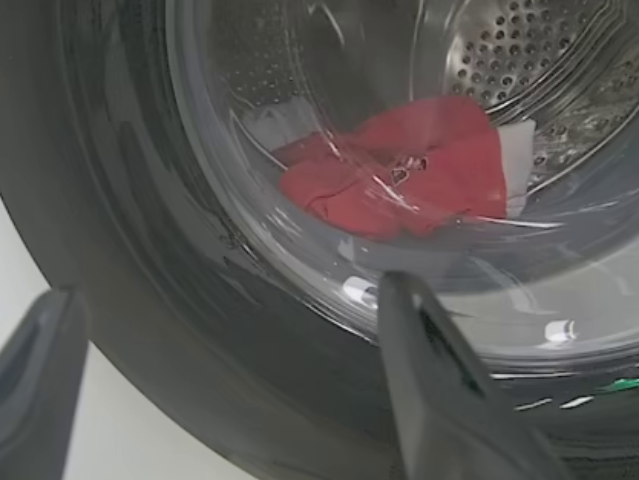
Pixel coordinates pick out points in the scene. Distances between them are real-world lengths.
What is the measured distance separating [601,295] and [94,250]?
0.274m

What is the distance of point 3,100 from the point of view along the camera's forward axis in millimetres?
299

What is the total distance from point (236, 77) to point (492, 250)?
17.4 cm

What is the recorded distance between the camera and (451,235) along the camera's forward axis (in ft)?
1.431

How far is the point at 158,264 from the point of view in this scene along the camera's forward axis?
0.354 meters

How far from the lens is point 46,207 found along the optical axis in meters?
0.328

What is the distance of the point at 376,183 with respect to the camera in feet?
1.390

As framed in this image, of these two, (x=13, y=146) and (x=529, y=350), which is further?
(x=529, y=350)

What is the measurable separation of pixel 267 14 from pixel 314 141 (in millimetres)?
78

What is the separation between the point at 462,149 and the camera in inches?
17.22

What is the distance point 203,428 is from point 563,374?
0.194 metres

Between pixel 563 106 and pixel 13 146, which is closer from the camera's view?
pixel 13 146

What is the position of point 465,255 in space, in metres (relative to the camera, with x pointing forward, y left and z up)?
(0.434, -0.080, -0.008)

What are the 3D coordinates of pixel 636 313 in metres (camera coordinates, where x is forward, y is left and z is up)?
(0.434, -0.173, -0.040)

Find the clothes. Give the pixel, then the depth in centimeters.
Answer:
[408, 169], 43.0 centimeters

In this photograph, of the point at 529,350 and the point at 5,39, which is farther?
the point at 529,350

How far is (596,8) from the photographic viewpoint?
389 mm

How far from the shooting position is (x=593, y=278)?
42.8 cm
